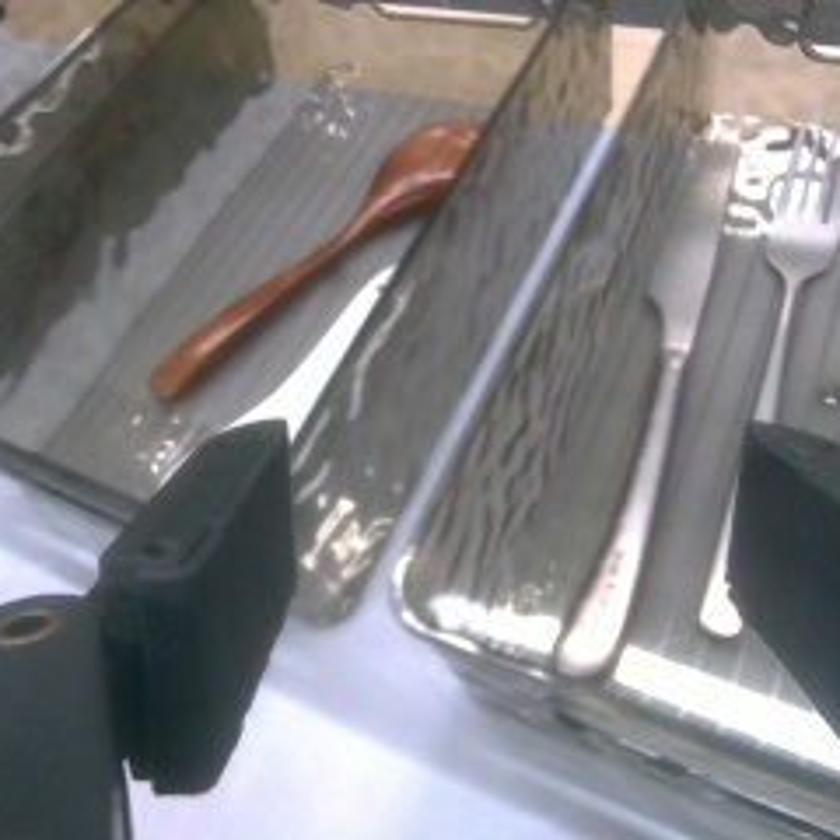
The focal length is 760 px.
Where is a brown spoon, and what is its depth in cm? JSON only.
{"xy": [411, 183], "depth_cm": 31.1}
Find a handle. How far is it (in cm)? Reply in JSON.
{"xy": [596, 628], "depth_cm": 21.9}
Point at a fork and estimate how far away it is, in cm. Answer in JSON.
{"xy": [806, 222], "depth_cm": 28.0}
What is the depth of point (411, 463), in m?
0.24
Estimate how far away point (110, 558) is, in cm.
6.9
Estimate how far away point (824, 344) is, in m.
0.25
